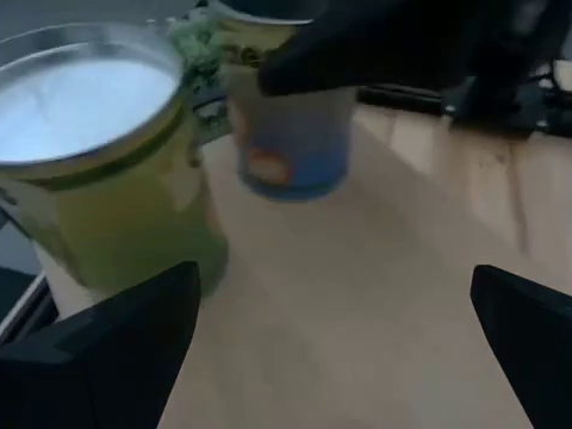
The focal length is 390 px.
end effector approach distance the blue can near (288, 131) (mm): 87
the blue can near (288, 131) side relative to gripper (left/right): left
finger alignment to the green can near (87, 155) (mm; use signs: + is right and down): [-65, -38]
